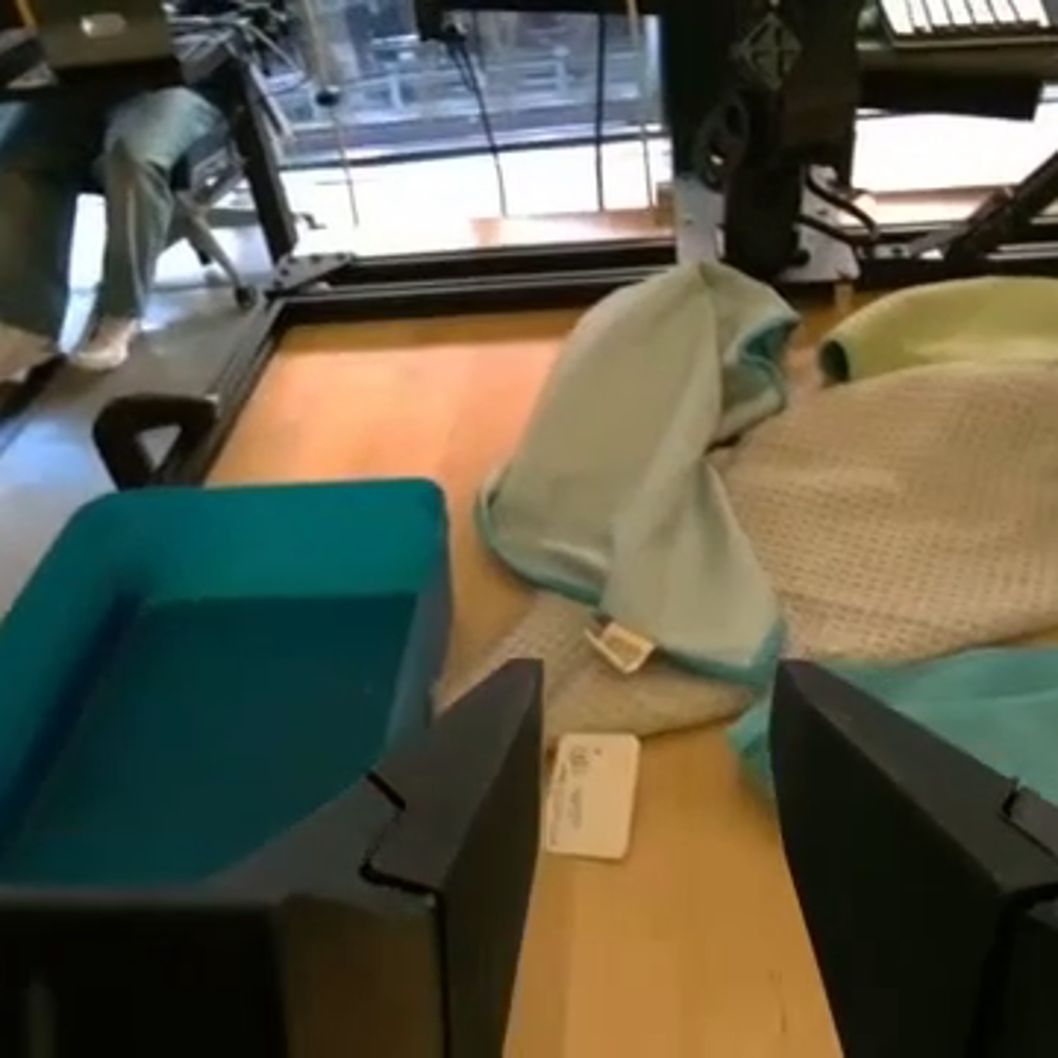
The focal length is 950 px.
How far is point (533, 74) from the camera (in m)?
3.156
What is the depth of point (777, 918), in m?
0.350
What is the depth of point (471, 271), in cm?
75.4
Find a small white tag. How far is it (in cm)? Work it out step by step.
Position in the image: (592, 794)
Edges: (583, 855), (597, 732)
Span in the image = √((597 - 583)² + (855 - 732)²) = 124 px
Physical span ≈ 5.2 cm
Distance = focal length × physical span / span in the image = 950 × 5.2 / 124 = 39.8 cm
